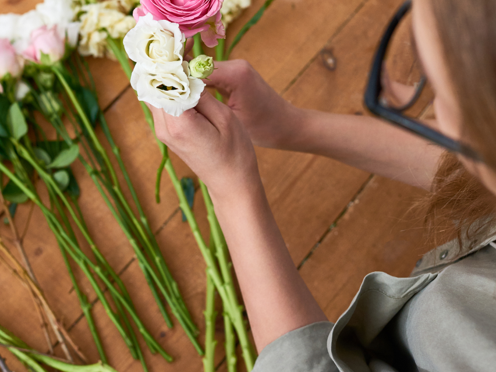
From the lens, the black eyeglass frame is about 45.1 centimetres away.
